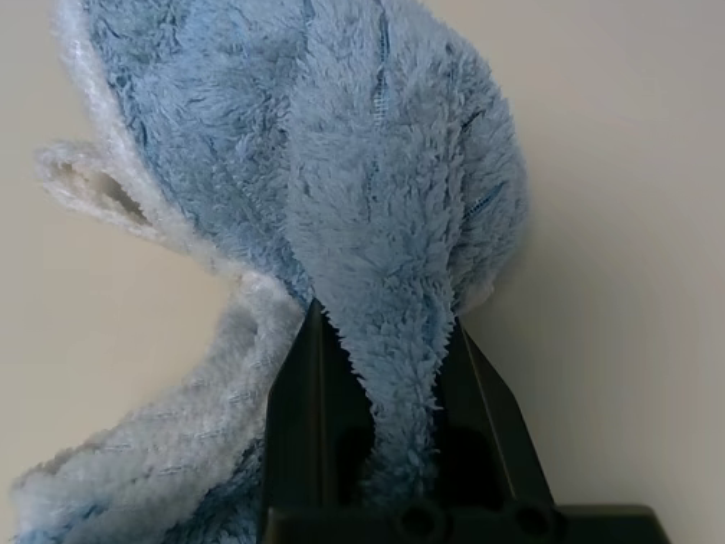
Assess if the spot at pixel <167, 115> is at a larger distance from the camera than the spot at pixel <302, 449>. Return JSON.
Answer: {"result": true}
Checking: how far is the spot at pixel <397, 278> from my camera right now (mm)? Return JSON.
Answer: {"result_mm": 101}
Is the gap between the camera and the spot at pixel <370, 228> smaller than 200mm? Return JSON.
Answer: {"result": true}
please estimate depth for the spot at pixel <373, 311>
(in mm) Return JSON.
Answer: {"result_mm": 100}
